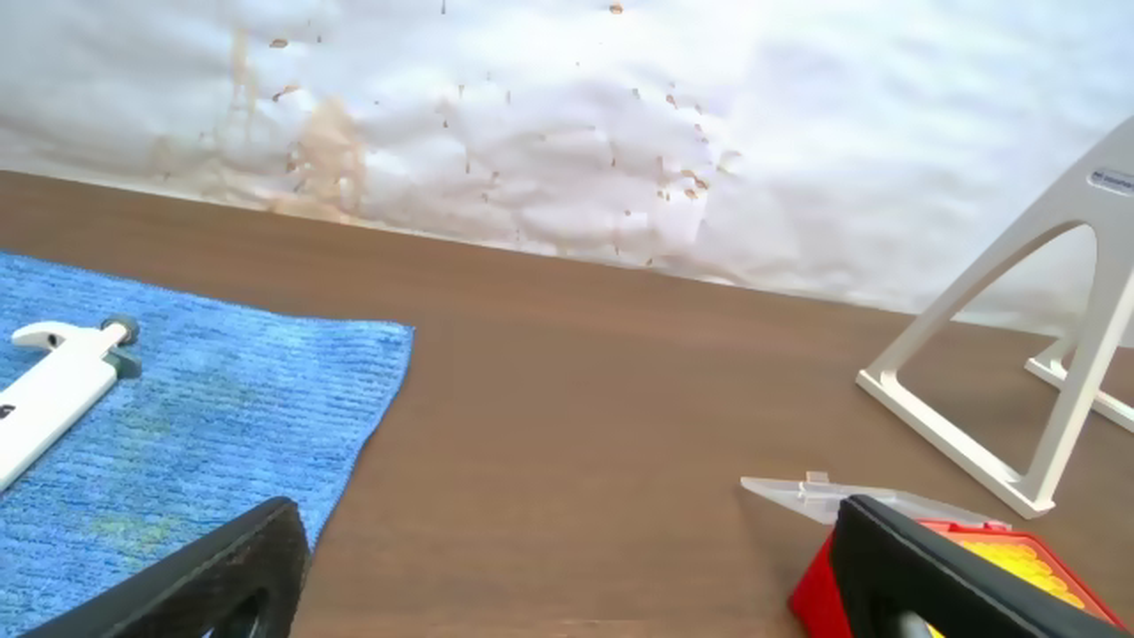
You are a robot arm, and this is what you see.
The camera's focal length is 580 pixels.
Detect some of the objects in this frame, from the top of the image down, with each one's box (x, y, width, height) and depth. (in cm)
1. white plastic stand: [858, 119, 276, 398], 37.9 cm
2. blue towel: [0, 253, 413, 383], 32.5 cm
3. white toy hammer: [0, 315, 140, 178], 30.0 cm

